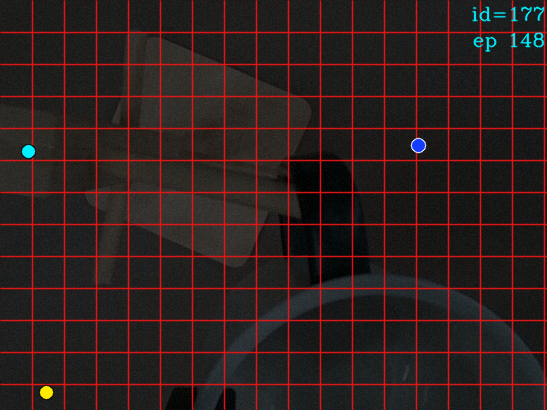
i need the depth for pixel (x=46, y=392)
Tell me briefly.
Along the camera's viewing axis, pixel (x=46, y=392) is 0.510m out.
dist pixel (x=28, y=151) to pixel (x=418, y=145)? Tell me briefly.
The segment joining pixel (x=28, y=151) and pixel (x=418, y=145) has a length of 0.387m.
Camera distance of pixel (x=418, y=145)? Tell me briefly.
From where the picture was taken, pixel (x=418, y=145) is about 0.487m away.
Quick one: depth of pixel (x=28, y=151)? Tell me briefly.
Pixel (x=28, y=151) appears at a camera distance of 0.157m.
